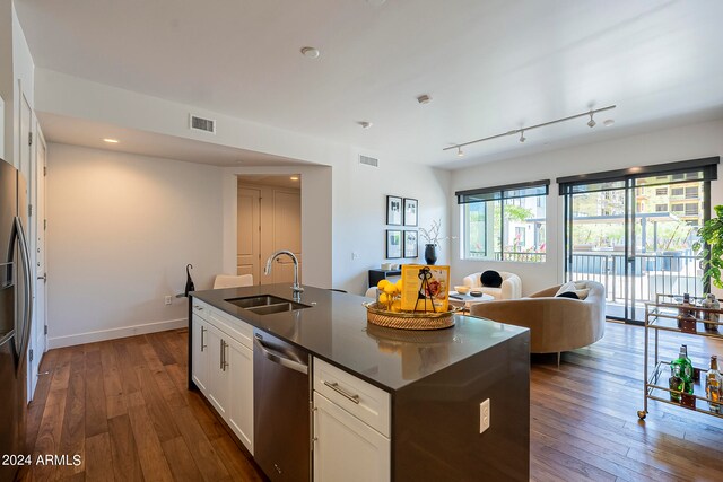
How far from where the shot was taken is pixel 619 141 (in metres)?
5.13

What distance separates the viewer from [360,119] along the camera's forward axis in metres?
4.30

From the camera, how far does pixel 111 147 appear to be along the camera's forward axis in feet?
13.6

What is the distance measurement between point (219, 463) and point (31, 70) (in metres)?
3.54

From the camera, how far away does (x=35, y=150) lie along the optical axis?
302 centimetres

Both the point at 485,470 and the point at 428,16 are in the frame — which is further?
the point at 428,16

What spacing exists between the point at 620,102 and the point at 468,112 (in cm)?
166

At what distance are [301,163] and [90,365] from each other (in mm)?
3486

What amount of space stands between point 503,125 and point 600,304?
2.55 metres

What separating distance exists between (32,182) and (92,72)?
3.72 ft

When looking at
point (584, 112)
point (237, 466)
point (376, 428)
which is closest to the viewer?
point (376, 428)

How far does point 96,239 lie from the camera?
423 centimetres

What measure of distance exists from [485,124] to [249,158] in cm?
331

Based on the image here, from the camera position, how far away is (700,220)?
4535mm

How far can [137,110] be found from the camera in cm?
349

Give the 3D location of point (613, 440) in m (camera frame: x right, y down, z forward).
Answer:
(1.63, 1.29, 2.16)

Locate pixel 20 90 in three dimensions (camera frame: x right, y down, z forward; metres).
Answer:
(-2.51, -1.11, 2.46)

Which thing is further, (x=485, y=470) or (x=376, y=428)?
(x=485, y=470)

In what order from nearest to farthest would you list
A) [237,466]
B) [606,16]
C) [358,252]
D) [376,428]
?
[376,428] → [237,466] → [606,16] → [358,252]

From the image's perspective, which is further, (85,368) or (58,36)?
(85,368)

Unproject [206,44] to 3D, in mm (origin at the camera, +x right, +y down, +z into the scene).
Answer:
(-1247, -1578, 2678)

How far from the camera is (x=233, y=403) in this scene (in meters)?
2.09

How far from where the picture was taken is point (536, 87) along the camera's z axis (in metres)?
3.43
